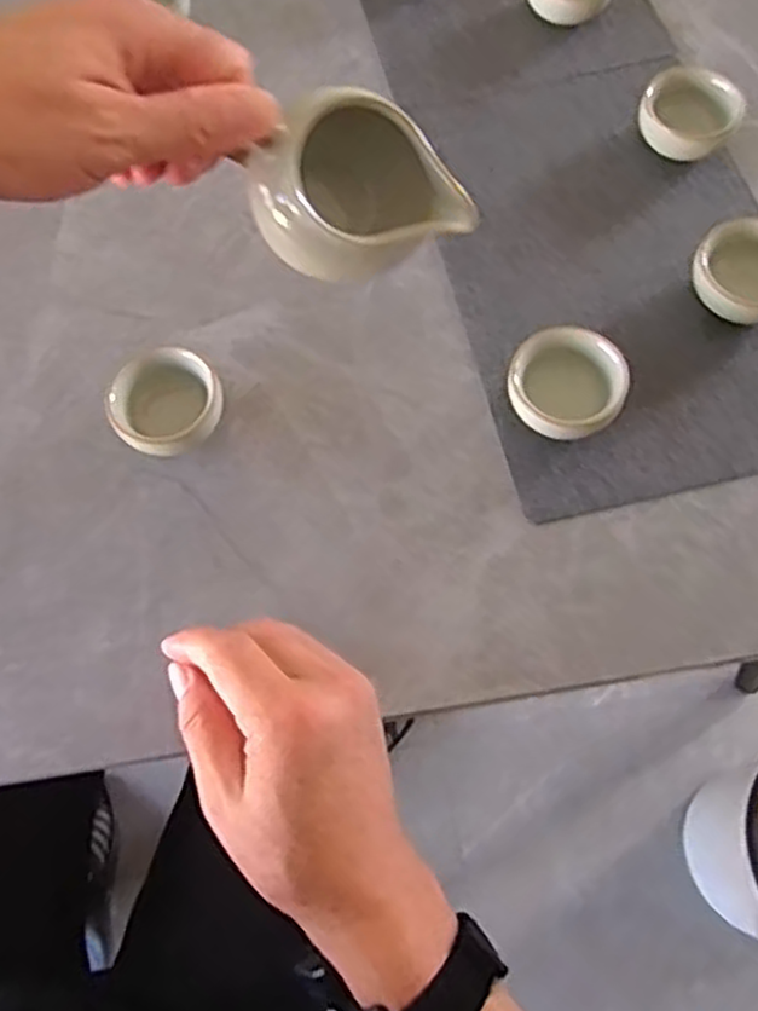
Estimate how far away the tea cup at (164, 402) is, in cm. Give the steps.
Endpoints: (104, 402), (224, 402)
Physical size ≈ 6.6 cm
Apparent size = 224 - 104 = 120 px
Focal length ≈ 860 px
Depth = focal length · physical size / apparent size = 860 · 6.6 / 120 = 47.3 cm
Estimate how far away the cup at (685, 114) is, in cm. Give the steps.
Endpoints: (637, 114), (746, 114)
Physical size ≈ 6.8 cm
Apparent size = 746 - 637 = 109 px
Depth = focal length · physical size / apparent size = 860 · 6.8 / 109 = 53.7 cm
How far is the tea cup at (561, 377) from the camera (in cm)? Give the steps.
Endpoints: (506, 382), (630, 382)
Physical size ≈ 6.7 cm
Apparent size = 630 - 506 = 124 px
Depth = focal length · physical size / apparent size = 860 · 6.7 / 124 = 46.5 cm
